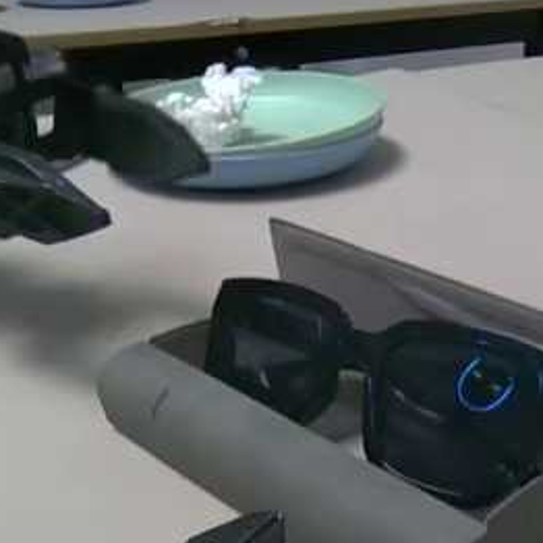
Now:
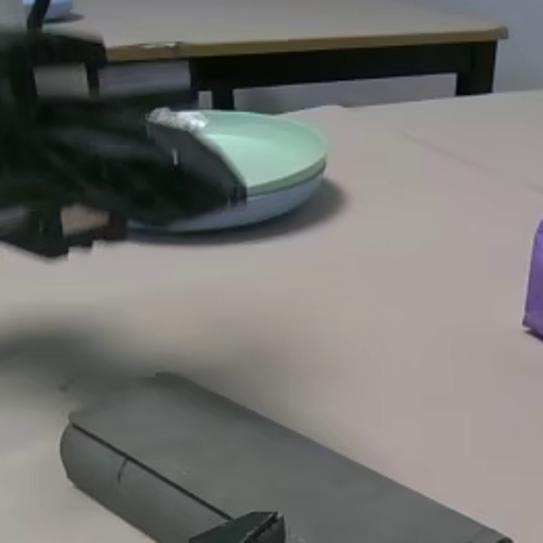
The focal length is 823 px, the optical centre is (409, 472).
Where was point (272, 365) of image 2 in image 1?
hidden
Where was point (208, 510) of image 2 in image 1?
[242, 448]
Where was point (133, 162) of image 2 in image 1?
moved
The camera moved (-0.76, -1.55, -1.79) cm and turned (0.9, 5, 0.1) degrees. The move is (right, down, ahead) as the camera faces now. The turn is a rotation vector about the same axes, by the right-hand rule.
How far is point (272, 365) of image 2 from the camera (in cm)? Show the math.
Same point in image 1: hidden, so can't triangulate
Depth ≈ 37.8 cm
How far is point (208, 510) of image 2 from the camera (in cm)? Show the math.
Same point in image 1: (242, 448)
Lens distortion: small
Corrected for the turn = (242, 448) rotated by (-0.9, -5, -0.1) degrees = (166, 461)
Parallax in y = 461 - 510 = -49 px
Pixels from centre = 461 - 472 = -11 px
Depth = (focal length · move down - pixels from centre · move ahead) / parallax = (823 · (-1.55) - (-11) · (-1.79)) / (-49) = (-1275.65 - 19.69) / (-49) = -1295.34 / (-49) = 26.4 cm
